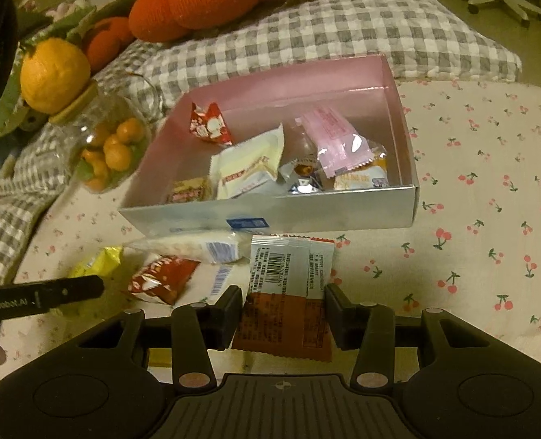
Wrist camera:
Find a white packet and give the pixel. Format: JSON

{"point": [249, 167]}

Compute the depth of the spot at x=435, y=148 in camera coordinates. (in metres) Format: JSON

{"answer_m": 0.243}

Where in the image can you see a red candy packet? Format: JSON

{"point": [208, 125]}

Where along the depth axis is the spot at x=72, y=398, counting from the camera, in metres? Format: JSON

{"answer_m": 0.044}

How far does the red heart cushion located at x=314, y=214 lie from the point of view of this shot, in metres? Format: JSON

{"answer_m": null}

